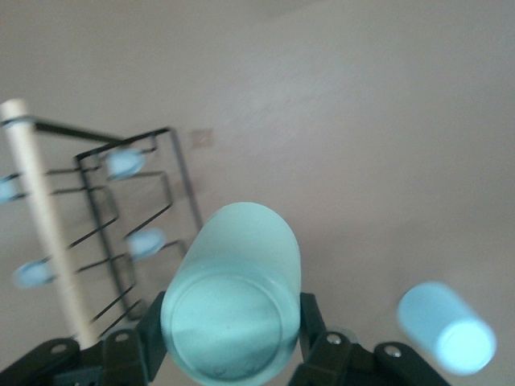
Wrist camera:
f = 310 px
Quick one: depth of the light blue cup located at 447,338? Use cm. 31.1 centimeters
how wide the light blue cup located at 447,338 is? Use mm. 70 millimeters
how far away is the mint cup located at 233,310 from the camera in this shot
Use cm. 11.5 centimeters
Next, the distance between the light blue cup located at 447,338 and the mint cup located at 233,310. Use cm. 29.7 centimeters
